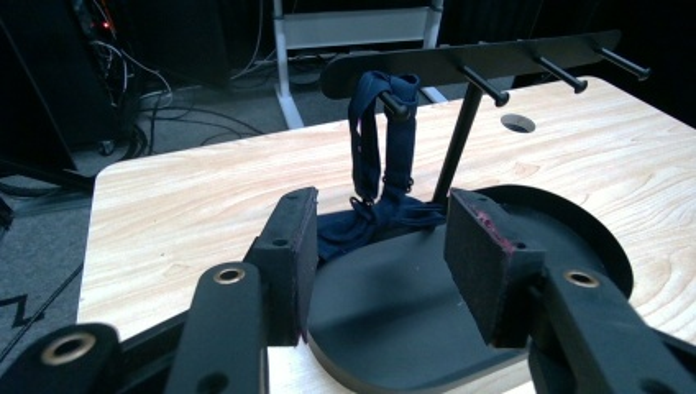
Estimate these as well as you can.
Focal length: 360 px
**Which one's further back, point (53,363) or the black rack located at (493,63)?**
black rack located at (493,63)

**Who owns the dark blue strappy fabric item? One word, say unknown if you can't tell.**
Unknown

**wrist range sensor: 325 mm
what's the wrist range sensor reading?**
325 mm

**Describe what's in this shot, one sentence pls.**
A black two-jaw gripper faces a black rack with pegs and a tray base on a light wood table, with a navy strappy fabric item hanging from one peg and cables on the floor behind.

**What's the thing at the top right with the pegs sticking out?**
a black bar with hanging pegs

